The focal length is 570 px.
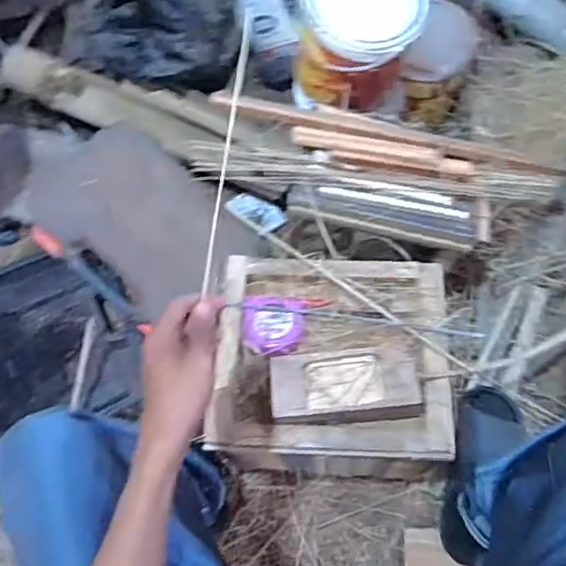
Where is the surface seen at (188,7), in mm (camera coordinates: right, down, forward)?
(-190, -560, 1196)

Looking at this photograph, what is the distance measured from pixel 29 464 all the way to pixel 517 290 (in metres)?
0.753

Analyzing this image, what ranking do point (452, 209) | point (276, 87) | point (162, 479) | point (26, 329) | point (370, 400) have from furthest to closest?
point (276, 87) > point (26, 329) > point (452, 209) > point (370, 400) > point (162, 479)

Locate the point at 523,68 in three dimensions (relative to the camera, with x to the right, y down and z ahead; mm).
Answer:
(478, -423, 1130)

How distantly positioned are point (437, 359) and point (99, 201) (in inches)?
21.67

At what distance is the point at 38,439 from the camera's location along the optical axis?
0.468 m

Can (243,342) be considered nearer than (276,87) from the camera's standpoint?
Yes

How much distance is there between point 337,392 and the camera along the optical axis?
2.179 feet

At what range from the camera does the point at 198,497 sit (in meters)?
0.713

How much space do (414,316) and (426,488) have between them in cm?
34.6

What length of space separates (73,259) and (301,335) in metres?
0.403

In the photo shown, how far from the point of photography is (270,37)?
112.6cm

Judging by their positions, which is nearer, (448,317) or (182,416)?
(182,416)

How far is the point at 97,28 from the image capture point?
1.056m

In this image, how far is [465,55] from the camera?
102.3 cm

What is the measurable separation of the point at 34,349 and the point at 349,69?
669 mm

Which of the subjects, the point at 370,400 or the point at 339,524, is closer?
the point at 370,400

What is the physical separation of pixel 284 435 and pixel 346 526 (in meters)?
0.289

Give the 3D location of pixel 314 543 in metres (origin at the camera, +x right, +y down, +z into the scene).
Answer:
(0.049, 0.397, 0.855)

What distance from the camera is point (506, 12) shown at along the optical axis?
3.687 feet

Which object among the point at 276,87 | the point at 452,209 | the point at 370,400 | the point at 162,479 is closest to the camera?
the point at 162,479

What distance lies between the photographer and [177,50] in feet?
3.358

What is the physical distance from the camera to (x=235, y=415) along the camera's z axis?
0.680 m
